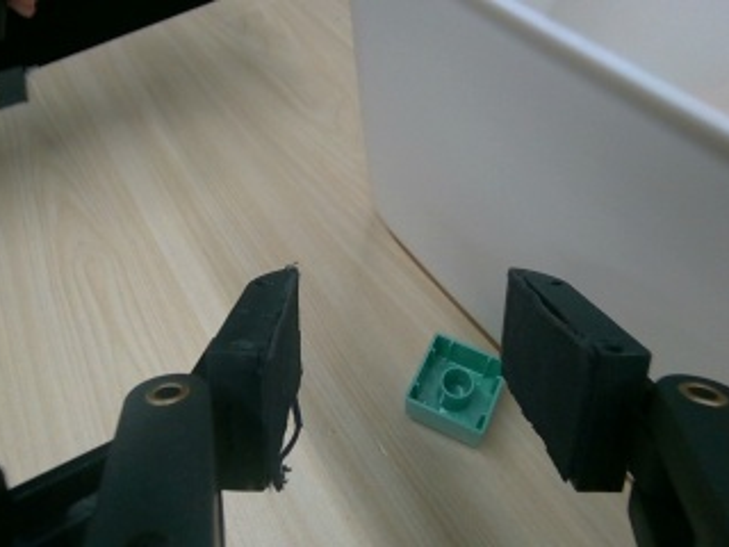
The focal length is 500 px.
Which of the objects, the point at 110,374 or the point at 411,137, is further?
the point at 110,374

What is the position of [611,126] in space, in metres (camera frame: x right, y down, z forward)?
(0.050, -0.030, 0.100)

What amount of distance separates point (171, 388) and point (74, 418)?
18.4 centimetres

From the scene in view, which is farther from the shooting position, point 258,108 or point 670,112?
point 258,108

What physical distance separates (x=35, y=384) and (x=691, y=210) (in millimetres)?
258

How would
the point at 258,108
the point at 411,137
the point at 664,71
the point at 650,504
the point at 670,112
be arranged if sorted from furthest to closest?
the point at 258,108 > the point at 664,71 > the point at 411,137 > the point at 670,112 > the point at 650,504

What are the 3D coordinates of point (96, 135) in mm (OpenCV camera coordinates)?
(-175, -90, 321)

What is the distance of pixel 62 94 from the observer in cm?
34.8

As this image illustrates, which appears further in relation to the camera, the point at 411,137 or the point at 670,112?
the point at 411,137

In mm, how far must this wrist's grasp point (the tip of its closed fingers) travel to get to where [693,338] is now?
70

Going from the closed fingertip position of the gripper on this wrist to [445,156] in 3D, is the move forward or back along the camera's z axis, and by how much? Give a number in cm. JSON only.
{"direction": "forward", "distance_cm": 5.0}

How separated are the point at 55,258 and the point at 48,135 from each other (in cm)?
11.0

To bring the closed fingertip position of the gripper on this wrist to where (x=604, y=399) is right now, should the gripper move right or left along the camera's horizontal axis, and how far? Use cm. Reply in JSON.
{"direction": "right", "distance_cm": 2.7}

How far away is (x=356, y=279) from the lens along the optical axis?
0.809ft

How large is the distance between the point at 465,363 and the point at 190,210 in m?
0.175

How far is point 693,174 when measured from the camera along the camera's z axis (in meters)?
0.091

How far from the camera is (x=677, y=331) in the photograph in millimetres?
118

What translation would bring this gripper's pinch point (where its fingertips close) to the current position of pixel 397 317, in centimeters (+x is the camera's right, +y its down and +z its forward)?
(0.8, 1.4, 12.1)

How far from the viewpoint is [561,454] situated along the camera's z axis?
3.04 inches

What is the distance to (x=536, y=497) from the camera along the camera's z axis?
187 millimetres

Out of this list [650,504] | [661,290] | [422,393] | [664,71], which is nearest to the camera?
[650,504]

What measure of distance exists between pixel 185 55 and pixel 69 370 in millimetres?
249

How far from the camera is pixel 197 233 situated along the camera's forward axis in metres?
0.269

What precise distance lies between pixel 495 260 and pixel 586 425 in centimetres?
10.6

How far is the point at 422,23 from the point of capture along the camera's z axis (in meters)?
0.134

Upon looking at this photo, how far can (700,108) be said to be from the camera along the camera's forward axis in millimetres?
84

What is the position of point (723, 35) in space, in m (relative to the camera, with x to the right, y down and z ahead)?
(0.168, -0.111, 0.231)
